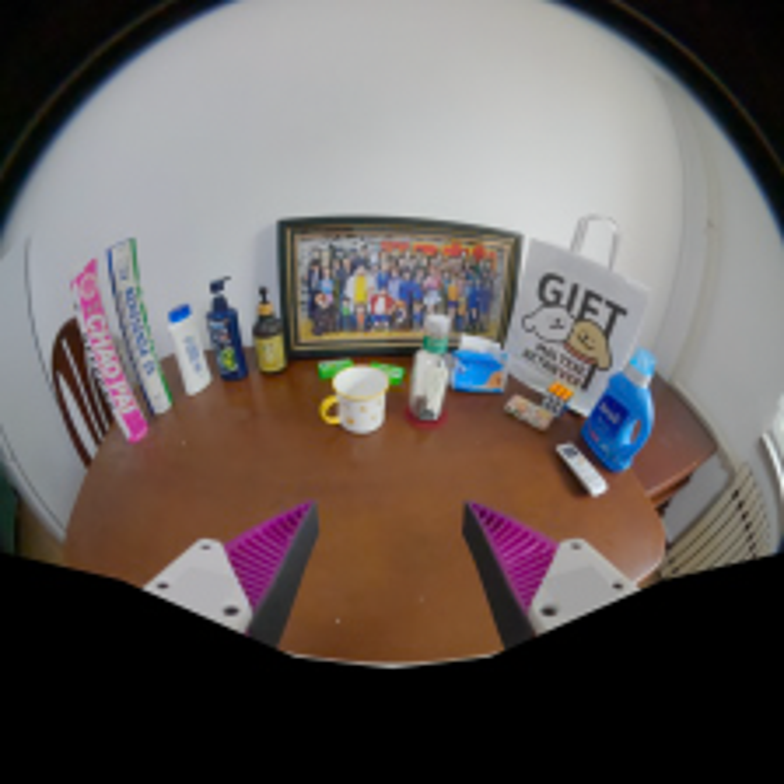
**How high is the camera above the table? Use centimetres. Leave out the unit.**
39.5

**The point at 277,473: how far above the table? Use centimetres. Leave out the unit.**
0.0

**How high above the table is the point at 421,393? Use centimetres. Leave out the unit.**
7.2

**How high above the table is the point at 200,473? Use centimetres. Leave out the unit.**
0.0

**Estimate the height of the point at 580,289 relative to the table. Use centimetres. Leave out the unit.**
27.3

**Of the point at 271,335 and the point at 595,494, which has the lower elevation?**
point at 595,494

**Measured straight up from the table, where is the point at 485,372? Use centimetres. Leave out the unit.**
4.5

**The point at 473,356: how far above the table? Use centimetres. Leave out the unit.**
7.9

